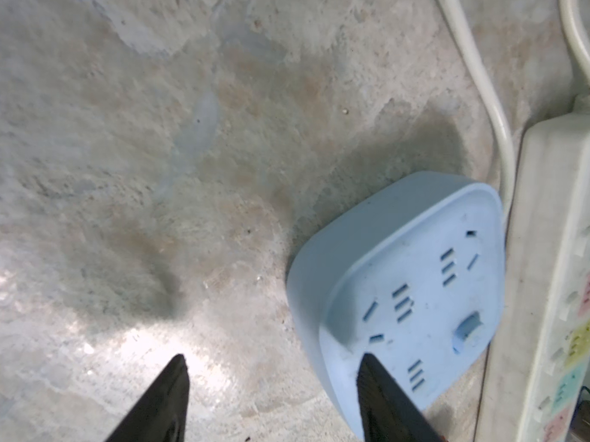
[request] Please estimate the fingertips' distance from the blue square socket @ (x=401, y=295).
A. 5cm
B. 2cm
C. 1cm
D. 3cm
[reply] A.
